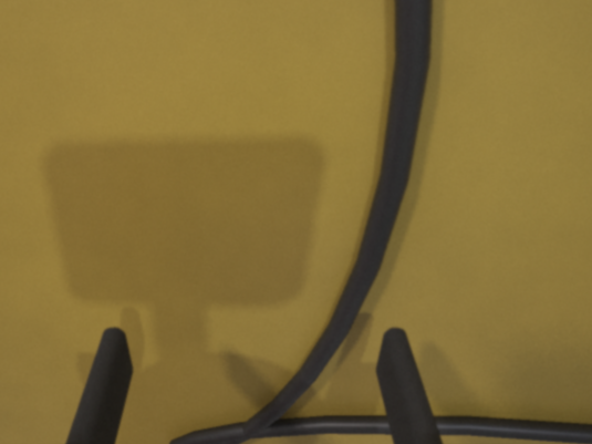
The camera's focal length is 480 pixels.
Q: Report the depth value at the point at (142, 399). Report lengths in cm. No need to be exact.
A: about 20 cm
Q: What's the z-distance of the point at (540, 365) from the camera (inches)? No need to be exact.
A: about 7 in
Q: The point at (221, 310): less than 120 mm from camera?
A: no
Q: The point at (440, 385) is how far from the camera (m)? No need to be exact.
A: about 0.18 m
